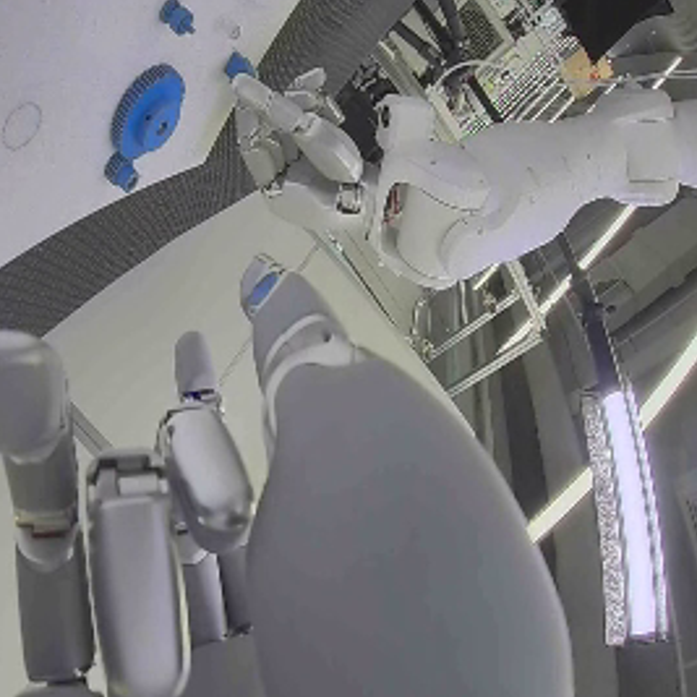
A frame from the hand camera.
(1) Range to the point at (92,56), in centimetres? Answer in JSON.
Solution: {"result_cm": 13.9}
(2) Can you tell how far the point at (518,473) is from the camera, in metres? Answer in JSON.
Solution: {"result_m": 2.590}
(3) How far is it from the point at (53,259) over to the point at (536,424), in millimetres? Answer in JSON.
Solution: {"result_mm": 3091}
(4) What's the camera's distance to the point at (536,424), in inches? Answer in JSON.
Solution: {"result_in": 106.2}
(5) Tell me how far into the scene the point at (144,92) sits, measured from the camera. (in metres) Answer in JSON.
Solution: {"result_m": 0.191}
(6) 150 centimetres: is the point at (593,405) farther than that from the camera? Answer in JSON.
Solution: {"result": false}
